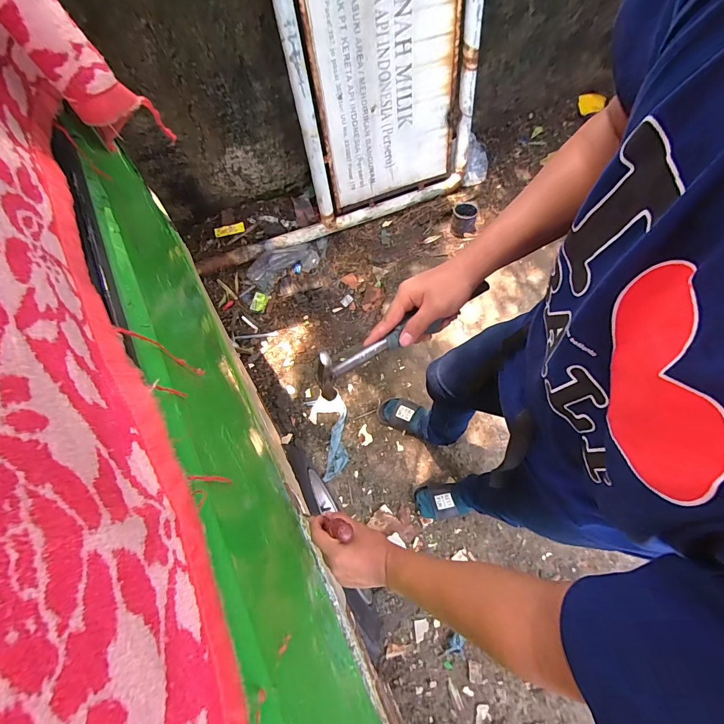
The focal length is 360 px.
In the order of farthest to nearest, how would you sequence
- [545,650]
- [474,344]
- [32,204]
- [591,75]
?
[591,75] > [474,344] > [32,204] > [545,650]

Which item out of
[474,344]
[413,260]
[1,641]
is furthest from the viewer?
[413,260]

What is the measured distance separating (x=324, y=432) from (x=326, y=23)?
1.260m

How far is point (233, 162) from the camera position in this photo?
140.5 cm

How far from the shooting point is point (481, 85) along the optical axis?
4.958 feet

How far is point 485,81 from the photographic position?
4.947 ft

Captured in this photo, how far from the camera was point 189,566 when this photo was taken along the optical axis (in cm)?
27.1

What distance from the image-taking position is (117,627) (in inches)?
7.73

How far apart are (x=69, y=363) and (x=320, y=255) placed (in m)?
1.317

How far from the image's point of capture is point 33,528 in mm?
182

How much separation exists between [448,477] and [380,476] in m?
0.229

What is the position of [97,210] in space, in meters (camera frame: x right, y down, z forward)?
(-0.324, -0.186, 0.446)

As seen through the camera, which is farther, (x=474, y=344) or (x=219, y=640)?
(x=474, y=344)

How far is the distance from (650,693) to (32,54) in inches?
27.56

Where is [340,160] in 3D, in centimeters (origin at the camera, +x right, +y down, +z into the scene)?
(-7.9, -75.7, 136.5)

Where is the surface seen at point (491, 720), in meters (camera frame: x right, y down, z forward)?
(0.350, 0.967, 0.982)

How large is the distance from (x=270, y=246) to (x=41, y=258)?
3.965ft

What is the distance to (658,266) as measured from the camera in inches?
8.53

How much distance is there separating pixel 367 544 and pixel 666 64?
52.0 cm

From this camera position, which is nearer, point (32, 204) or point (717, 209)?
point (717, 209)

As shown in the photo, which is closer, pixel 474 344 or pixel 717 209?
pixel 717 209

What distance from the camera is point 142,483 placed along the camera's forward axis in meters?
0.282

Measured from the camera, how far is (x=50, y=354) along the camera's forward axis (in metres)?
0.269
